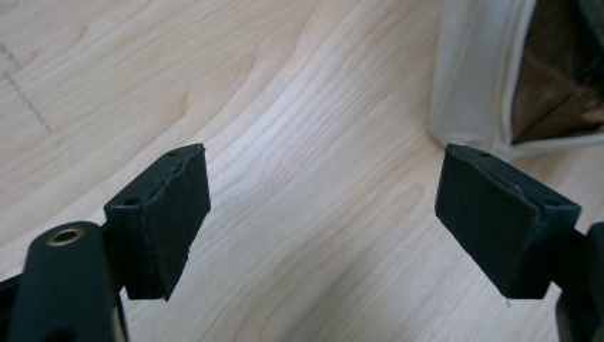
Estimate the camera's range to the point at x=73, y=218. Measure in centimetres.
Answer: 14.6 cm
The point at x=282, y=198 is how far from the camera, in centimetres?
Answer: 15.2 cm
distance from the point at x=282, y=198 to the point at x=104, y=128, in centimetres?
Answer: 10.8 cm
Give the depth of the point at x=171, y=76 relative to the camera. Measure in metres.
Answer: 0.188 m
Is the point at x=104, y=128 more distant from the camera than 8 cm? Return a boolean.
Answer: true
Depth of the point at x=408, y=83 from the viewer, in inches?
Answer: 7.3 in
